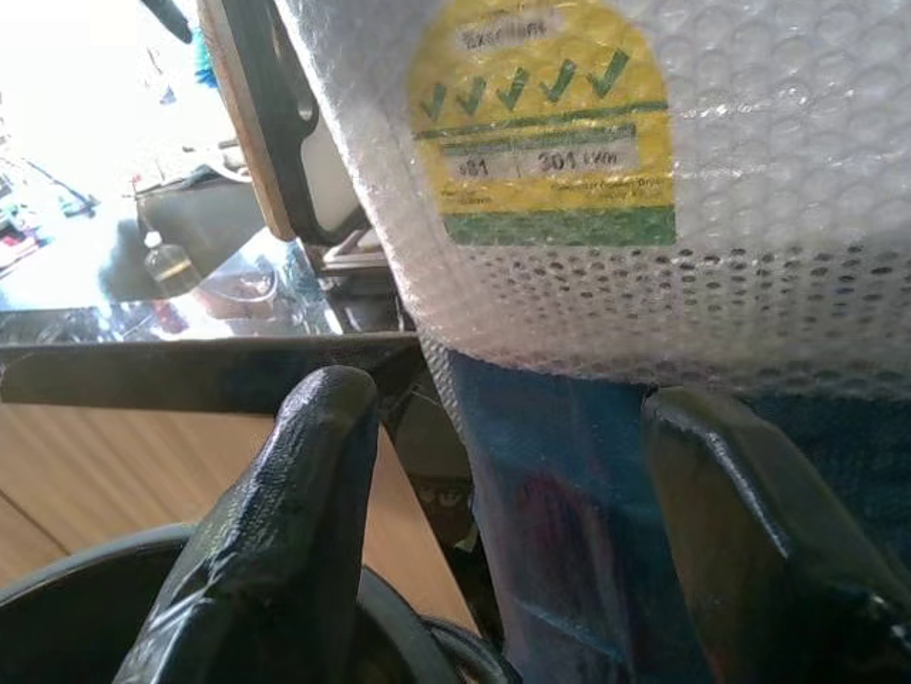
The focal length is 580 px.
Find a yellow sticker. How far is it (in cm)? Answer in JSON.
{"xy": [541, 130], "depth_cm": 17.0}
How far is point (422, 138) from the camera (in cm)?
19.0
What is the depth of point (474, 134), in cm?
18.1
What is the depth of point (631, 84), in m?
0.152
